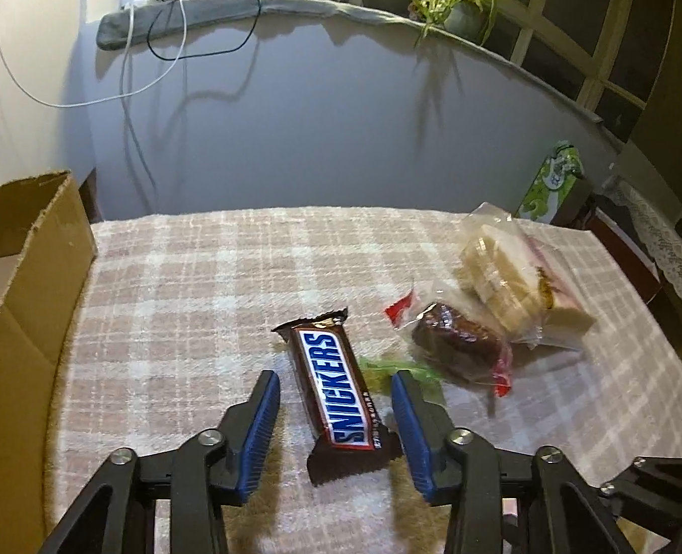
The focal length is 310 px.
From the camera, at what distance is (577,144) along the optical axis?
2.281ft

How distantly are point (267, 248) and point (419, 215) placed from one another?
139mm

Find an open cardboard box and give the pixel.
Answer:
(24,291)

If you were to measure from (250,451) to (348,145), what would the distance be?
2.067ft

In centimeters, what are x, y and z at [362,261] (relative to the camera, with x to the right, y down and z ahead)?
(1.5, -1.0, 20.6)

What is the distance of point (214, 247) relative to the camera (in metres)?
0.189

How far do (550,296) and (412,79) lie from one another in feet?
1.851

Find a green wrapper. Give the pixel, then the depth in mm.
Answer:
[383, 369], 153 mm

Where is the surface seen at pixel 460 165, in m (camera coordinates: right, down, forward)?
(0.299, -0.283, 0.706)

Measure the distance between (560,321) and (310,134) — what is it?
0.559 m

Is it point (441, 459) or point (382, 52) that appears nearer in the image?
point (441, 459)

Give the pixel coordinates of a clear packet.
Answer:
(458, 342)

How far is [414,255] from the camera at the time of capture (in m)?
0.223

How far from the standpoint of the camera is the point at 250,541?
85mm

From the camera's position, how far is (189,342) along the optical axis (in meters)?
0.141

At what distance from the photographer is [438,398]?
147 millimetres

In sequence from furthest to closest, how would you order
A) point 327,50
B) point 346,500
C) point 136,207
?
point 136,207, point 327,50, point 346,500

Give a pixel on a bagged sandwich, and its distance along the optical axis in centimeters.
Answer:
(508,276), 15.6 centimeters

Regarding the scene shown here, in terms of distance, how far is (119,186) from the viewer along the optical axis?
522 millimetres

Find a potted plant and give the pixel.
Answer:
(463, 3)

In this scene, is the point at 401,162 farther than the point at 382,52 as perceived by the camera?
Yes

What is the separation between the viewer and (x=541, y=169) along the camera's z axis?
0.723 metres
